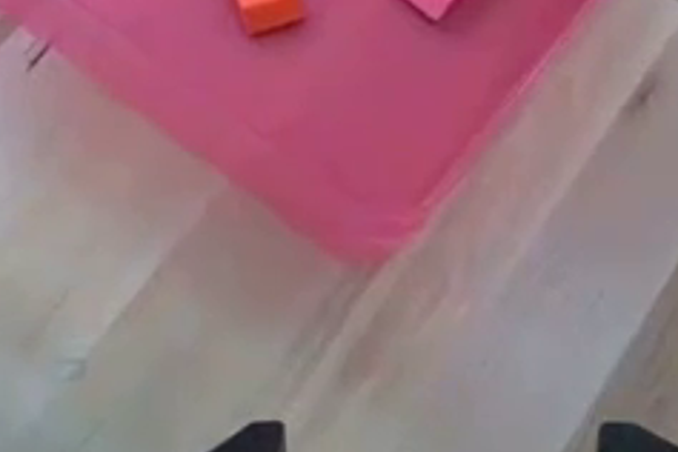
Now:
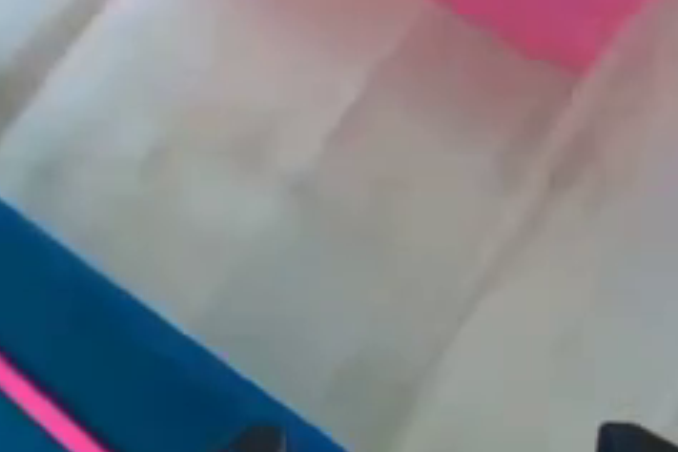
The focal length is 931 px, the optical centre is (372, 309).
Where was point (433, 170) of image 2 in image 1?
[221, 360]
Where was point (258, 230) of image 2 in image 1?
[31, 417]
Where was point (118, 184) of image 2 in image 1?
out of view
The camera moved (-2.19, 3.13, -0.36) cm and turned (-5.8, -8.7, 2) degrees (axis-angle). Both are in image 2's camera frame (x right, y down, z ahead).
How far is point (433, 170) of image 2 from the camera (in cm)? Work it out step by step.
Same point in image 1: (221, 360)
Lens distortion: small
Corrected for the turn = (221, 360) rotated by (5.8, 8.7, -2) degrees = (364, 268)
Parallax in y = 268 - 170 = 98 px
Pixels from centre = 268 - 309 = -41 px
Depth = (focal length * move down - pixels from centre * move ahead) / parallax = (931 * 3.13 - (-41) * (-0.36)) / 98 = (2914.03 - 14.76) / 98 = 2899.27 / 98 = 29.6 cm
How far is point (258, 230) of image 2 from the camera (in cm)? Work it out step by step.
Same point in image 1: (31, 417)
Lens distortion: small
Corrected for the turn = (31, 417) rotated by (5.8, 8.7, -2) degrees = (188, 328)
Parallax in y = 328 - 230 = 98 px
Pixels from centre = 328 - 309 = 19 px
Depth = (focal length * move down - pixels from centre * move ahead) / parallax = (931 * 3.13 - 19 * (-0.36)) / 98 = (2914.03 - (-6.84)) / 98 = 2920.87 / 98 = 29.8 cm
